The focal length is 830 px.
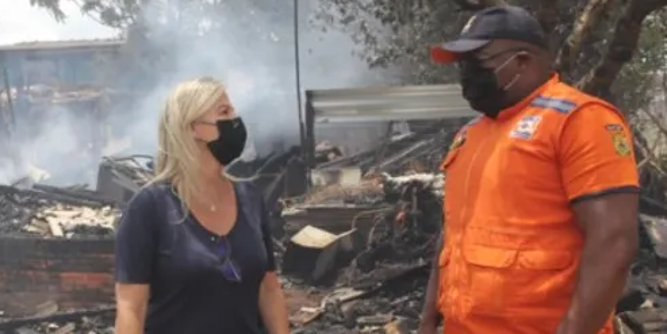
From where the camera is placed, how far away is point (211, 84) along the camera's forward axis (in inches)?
107

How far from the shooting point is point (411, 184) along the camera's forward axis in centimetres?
491

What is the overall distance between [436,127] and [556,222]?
7.48 ft

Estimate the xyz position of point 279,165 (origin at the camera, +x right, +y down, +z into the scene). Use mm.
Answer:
(-296, -6, 4535)

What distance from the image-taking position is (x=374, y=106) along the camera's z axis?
4.66m

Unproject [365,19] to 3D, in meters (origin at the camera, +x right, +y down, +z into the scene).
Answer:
(0.17, -0.82, 4.79)

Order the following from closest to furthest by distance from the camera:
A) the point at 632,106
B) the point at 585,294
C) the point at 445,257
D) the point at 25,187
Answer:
the point at 585,294, the point at 445,257, the point at 25,187, the point at 632,106

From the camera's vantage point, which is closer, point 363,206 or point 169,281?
point 169,281

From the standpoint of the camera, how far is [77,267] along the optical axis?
458 cm

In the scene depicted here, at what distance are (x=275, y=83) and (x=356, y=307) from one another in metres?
1.36

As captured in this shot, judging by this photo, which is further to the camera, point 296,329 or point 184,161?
point 296,329

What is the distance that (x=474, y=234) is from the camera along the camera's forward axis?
2587 millimetres

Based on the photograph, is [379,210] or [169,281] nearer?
[169,281]

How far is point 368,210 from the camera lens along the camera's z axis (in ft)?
16.2

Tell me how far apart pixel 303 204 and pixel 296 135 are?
0.44m

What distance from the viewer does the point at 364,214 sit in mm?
4923

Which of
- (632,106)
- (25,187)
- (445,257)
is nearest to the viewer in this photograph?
(445,257)

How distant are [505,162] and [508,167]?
0.02 meters

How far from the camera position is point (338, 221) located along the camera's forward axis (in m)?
4.84

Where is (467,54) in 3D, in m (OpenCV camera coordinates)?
(0.41, -0.34, 2.69)

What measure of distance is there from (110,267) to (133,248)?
7.21 ft

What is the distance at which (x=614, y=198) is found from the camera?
236 centimetres

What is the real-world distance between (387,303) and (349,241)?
0.43m
